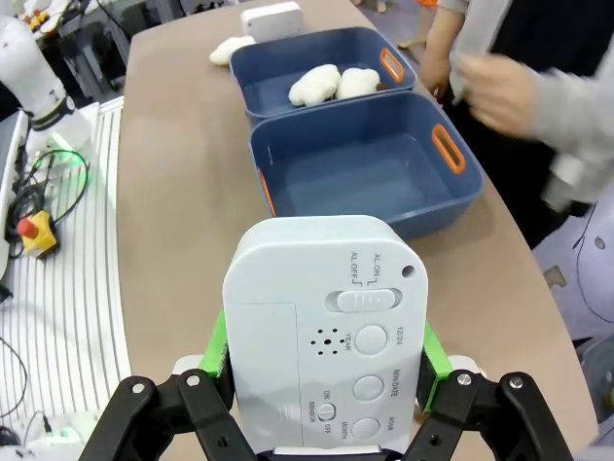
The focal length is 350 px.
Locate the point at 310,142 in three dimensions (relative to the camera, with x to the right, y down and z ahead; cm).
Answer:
(0.6, -13.2, 51.9)

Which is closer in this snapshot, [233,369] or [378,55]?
[233,369]

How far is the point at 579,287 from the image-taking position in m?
1.30

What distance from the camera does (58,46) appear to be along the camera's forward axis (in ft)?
4.90

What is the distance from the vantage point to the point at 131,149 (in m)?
0.58

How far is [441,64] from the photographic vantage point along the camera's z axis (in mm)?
680

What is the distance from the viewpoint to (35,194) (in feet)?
2.42

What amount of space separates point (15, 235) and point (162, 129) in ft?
1.75

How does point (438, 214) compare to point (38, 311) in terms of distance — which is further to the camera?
point (38, 311)

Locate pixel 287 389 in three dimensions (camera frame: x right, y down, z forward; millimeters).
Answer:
(-7, 53, 110)

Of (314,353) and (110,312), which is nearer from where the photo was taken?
(314,353)

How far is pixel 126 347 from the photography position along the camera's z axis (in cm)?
57.2

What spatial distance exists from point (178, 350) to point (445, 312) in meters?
0.35

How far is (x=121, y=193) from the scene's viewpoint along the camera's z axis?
1.759 ft

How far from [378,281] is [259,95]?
1.931ft

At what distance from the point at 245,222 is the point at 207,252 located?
0.07 meters

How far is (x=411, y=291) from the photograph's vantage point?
106mm

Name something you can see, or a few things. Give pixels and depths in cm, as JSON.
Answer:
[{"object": "empty blue basket", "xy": [365, 178], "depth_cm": 52.4}, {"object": "table", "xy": [180, 193], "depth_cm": 52.9}, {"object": "white digital clock", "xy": [321, 291], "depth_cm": 10.5}]
